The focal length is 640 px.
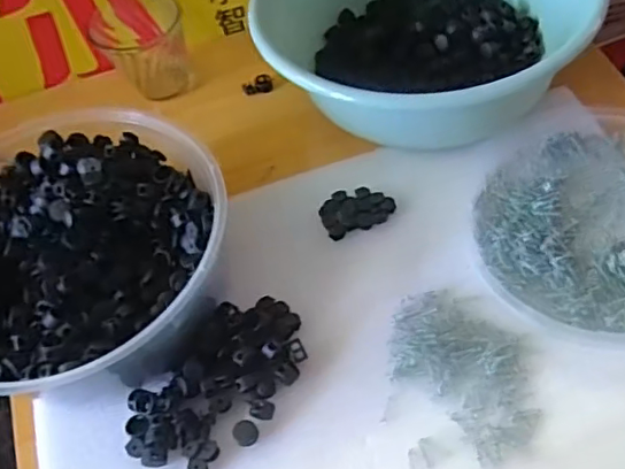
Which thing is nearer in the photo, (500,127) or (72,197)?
(72,197)

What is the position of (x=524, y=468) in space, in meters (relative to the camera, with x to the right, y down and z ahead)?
(0.149, 0.164, 0.417)

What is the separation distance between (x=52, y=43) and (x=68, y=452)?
1.452 feet

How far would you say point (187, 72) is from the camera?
2.399ft

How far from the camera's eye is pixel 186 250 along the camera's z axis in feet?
1.740

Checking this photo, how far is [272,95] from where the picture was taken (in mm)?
738

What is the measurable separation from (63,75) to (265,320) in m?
0.421

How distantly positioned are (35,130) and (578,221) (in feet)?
1.516

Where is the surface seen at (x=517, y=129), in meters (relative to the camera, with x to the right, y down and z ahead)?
(0.194, -0.098, 0.591)

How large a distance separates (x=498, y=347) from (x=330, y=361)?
0.131 metres

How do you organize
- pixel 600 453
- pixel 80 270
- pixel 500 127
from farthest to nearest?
pixel 500 127
pixel 80 270
pixel 600 453

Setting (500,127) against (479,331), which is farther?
(500,127)

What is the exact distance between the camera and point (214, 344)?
19.85 inches

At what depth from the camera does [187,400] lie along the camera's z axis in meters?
0.483

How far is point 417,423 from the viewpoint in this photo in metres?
0.449

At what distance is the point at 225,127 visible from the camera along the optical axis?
2.410ft

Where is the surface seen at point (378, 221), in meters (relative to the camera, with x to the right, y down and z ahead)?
(0.060, -0.010, 0.560)

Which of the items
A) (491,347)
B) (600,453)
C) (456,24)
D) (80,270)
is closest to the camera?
(600,453)

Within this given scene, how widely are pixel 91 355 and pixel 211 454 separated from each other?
109mm

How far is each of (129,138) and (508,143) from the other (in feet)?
1.095

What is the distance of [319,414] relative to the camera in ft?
1.528

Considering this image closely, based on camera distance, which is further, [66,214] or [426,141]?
[426,141]

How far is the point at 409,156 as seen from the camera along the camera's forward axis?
59.0cm
